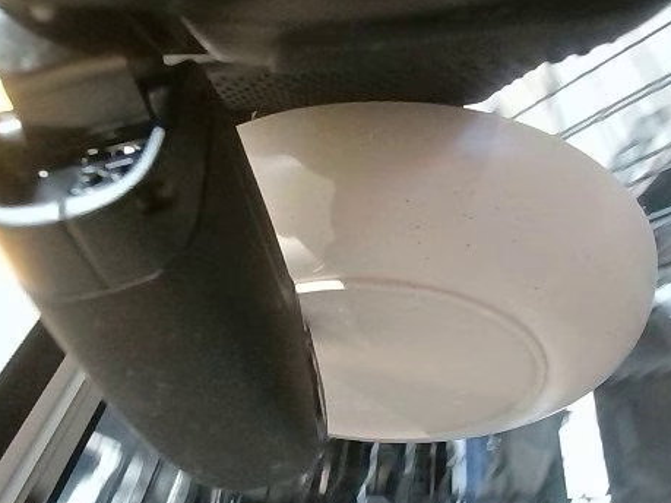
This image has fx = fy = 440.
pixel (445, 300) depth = 10.2 centimeters
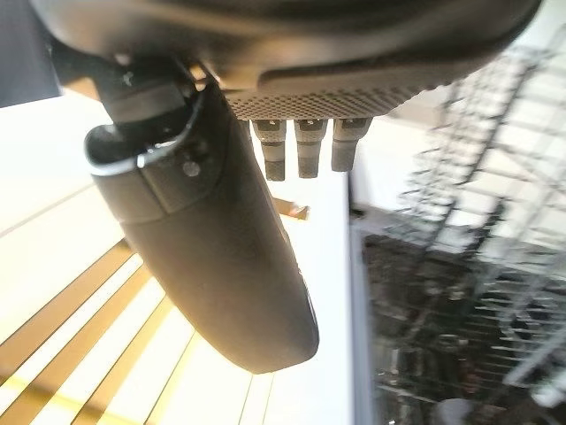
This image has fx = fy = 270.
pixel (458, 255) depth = 49.0 centimeters
